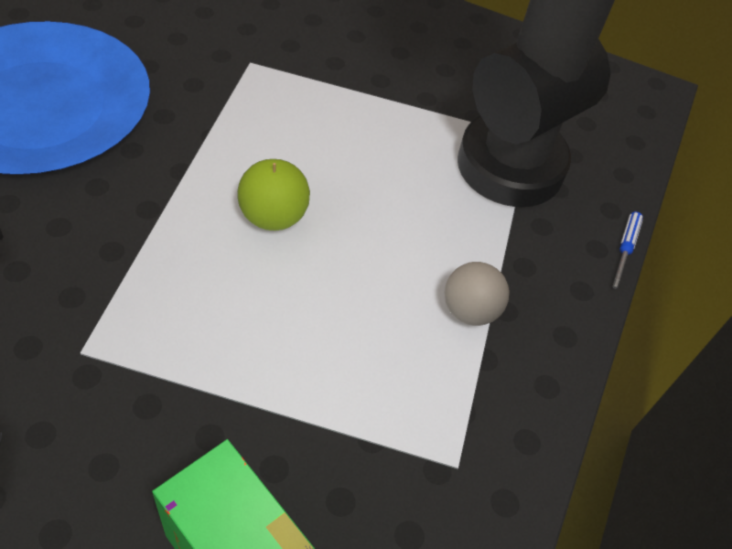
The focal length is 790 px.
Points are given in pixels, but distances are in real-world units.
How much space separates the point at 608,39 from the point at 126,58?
1.84 metres

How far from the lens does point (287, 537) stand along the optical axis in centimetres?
50.8

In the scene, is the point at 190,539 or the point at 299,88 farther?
the point at 299,88

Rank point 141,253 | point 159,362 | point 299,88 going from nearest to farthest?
point 159,362, point 141,253, point 299,88

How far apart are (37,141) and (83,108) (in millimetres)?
64

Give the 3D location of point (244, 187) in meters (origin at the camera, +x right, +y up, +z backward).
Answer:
(-0.112, 0.081, -0.731)

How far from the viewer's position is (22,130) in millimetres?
811

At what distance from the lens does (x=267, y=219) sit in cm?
73.1

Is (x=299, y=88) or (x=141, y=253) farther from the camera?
(x=299, y=88)

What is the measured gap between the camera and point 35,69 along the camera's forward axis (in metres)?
0.86

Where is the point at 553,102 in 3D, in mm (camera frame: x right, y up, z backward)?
(169, 155, -712)

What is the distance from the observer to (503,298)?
695 millimetres

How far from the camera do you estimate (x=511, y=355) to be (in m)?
0.72

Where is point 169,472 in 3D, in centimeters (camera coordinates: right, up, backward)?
(-15.4, -15.5, -62.0)

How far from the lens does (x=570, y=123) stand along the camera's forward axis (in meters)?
0.91

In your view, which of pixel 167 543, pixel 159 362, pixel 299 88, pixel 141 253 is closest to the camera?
pixel 167 543

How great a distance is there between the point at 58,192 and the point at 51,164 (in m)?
0.03

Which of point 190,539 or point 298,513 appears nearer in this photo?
point 190,539

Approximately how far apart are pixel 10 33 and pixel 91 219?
27.7 centimetres

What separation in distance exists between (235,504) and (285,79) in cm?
53.6

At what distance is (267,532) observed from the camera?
508 mm

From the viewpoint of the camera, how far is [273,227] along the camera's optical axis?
2.436ft

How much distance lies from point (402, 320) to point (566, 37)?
28.5 cm
